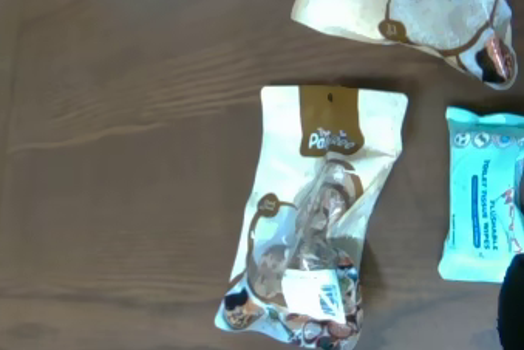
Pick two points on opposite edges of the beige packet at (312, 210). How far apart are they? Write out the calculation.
Actual span ≈ 21.4 cm
Edges: (286, 342), (338, 87)
Apparent span = sqrt((338 - 286)^2 + (342 - 87)^2) = 260 px
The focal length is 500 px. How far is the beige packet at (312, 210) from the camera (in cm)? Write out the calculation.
Depth = focal length * actual span / apparent span = 500 * 21.4 / 260 = 41.2 cm
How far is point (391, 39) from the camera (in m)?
0.438
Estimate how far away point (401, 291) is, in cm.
39.5
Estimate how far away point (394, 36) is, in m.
0.435
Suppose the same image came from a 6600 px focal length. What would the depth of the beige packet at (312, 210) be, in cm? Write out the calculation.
Depth = focal length * actual span / apparent span = 6600 * 21.4 / 260 = 543.2 cm
